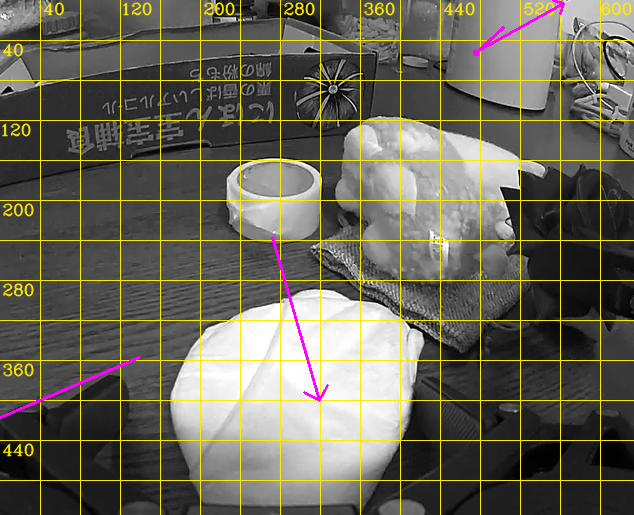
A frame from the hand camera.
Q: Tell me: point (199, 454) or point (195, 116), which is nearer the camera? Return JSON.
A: {"answer": "point (199, 454)"}
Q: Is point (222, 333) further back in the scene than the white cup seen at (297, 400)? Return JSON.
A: {"answer": true}
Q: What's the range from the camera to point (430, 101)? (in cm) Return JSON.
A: {"answer_cm": 47.1}
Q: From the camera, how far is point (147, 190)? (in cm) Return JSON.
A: {"answer_cm": 26.8}
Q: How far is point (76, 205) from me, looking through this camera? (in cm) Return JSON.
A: {"answer_cm": 25.1}
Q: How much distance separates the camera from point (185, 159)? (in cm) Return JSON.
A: {"answer_cm": 30.6}
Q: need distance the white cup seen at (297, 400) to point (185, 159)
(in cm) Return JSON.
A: {"answer_cm": 23.2}
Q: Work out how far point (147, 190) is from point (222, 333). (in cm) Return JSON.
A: {"answer_cm": 16.0}
